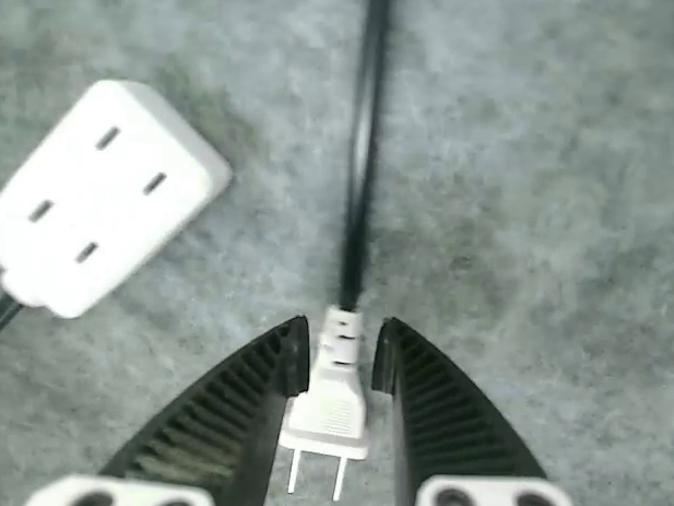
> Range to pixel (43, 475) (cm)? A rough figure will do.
The depth is 15 cm.
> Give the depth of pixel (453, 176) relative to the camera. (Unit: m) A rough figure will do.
Maybe 0.12 m.
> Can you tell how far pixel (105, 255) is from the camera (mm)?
Somewhere near 104 mm.
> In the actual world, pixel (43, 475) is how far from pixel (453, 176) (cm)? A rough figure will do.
15 cm
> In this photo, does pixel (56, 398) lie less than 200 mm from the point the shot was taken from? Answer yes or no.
Yes.
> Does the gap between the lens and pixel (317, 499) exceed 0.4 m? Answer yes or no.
No.
